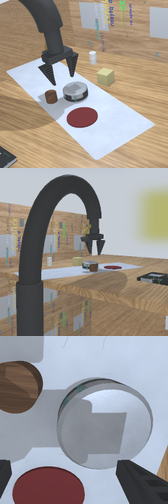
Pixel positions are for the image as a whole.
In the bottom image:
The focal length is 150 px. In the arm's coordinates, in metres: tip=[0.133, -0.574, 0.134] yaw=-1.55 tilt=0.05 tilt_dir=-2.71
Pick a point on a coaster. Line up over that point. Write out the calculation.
Coaster: pixel (48, 487)
Where the gripper would land: (63, 432)
Gap right in the image ≈ -0.017 m
Gap up in the image ≈ -0.098 m
Image right, in the arm's axes = (cos(yaw), sin(yaw)) = (cos(-1.55), sin(-1.55)) = (0.021, -1.000)
Image up, in the arm's axes = (-sin(yaw), cos(yaw)) = (1.000, 0.021)
Move = gap right · image right + gap up · image up = -0.017 · (0.021, -1.000) + (-0.098) · (1.000, 0.021) = (-0.098, 0.015) m
New position = tip + move = (0.133, -0.574) + (-0.098, 0.015) = (0.035, -0.559) m
Distance to move = √((-0.098)² + 0.015²) = 0.099 m
Lined up before moving (within 0.02 m)? 0.099 ≥ 0.02, so no
